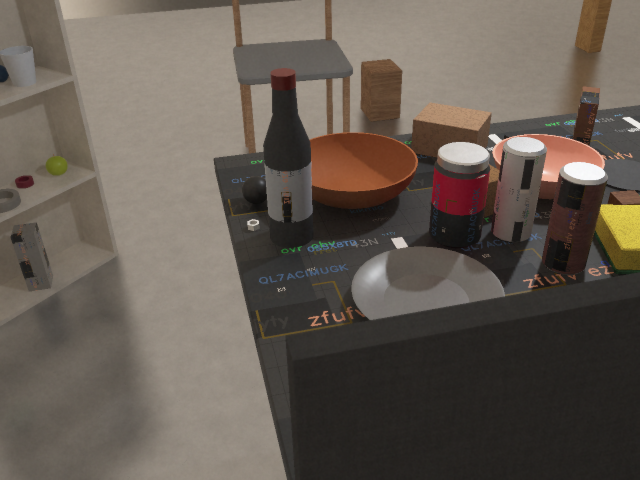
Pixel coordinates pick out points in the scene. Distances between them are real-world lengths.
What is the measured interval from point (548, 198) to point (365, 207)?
10.59 inches

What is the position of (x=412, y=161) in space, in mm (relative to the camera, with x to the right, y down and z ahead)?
(139, -118, 977)

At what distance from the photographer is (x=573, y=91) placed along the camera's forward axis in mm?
3460

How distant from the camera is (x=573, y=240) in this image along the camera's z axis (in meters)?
0.776

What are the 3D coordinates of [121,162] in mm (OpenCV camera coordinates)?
(-875, -342, 2871)

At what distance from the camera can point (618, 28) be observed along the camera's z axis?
14.439ft

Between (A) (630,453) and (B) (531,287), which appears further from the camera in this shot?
(B) (531,287)

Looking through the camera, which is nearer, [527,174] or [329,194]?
[527,174]

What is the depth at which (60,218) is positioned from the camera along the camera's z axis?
7.283ft

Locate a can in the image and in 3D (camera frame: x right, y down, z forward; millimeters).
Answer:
(573, 217), at (296, -26, 760)

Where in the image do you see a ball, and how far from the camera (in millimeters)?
[254, 190], 945 millimeters

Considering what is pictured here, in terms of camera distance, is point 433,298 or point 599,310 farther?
point 433,298

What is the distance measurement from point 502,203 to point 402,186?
141mm

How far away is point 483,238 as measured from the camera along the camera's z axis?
0.882 m

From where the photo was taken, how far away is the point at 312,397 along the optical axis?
1.157ft

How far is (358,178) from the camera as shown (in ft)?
3.358

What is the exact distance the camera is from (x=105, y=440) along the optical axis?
1598 mm

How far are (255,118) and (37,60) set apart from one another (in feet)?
4.543

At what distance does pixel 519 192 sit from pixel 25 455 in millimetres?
1345
